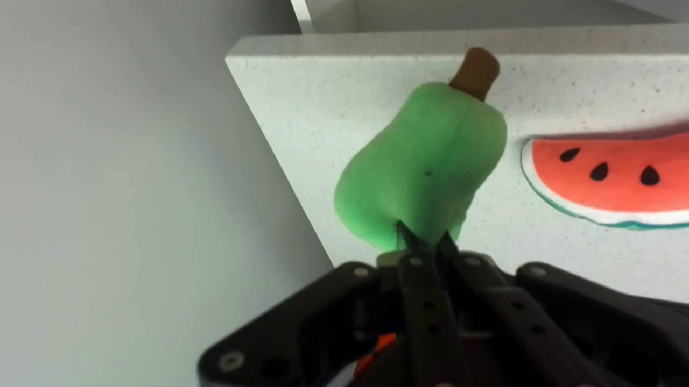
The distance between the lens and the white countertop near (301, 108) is 324 mm.
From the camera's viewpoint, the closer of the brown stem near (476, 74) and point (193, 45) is the brown stem near (476, 74).
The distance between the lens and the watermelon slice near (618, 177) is 213 mm.
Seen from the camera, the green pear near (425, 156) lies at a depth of 151 mm.
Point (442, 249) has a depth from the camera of 140 mm.
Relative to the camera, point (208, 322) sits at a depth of 457 mm.
